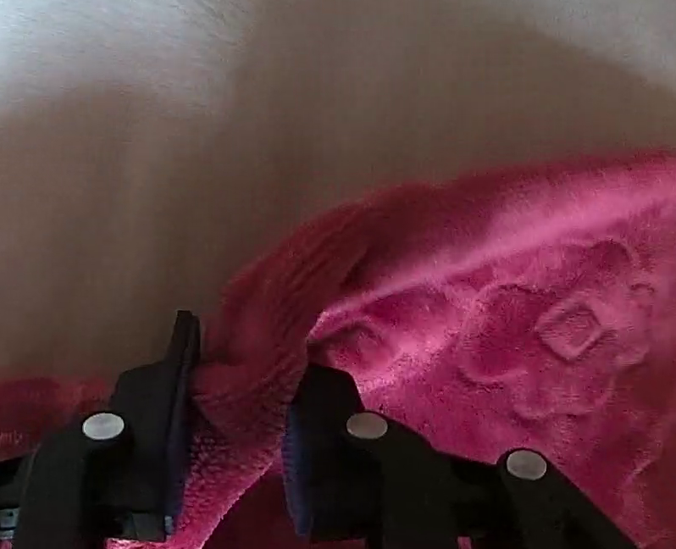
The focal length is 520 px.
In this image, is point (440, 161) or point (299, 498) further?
point (440, 161)

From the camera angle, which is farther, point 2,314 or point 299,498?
point 2,314

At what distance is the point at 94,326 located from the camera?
139 mm

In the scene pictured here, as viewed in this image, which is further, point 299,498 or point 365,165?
point 365,165

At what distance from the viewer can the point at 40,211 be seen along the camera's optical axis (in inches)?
5.32

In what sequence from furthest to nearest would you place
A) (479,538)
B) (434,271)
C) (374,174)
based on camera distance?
1. (374,174)
2. (434,271)
3. (479,538)

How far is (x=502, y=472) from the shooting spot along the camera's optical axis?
7.5cm

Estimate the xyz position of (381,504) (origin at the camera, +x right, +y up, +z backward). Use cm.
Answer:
(0.7, -3.2, -6.9)

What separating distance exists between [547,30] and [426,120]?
2.97 inches

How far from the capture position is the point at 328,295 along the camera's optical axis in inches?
4.17

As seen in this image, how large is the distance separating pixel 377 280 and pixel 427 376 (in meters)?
0.054

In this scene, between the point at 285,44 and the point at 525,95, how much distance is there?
0.089 metres

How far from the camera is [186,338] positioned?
10.1 cm

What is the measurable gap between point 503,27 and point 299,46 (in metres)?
0.082

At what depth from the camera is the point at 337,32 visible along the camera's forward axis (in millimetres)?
159

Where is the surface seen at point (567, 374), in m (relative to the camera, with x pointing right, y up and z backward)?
(0.083, -0.038, -0.175)

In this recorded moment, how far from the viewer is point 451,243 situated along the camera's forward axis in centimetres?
12.2

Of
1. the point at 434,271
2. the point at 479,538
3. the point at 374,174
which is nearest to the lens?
the point at 479,538

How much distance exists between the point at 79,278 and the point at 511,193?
12.1 cm

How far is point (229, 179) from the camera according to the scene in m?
0.148

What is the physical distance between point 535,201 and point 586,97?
0.084 metres

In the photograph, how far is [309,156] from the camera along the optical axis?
0.506 ft

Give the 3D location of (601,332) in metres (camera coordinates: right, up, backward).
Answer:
(0.100, -0.025, -0.181)
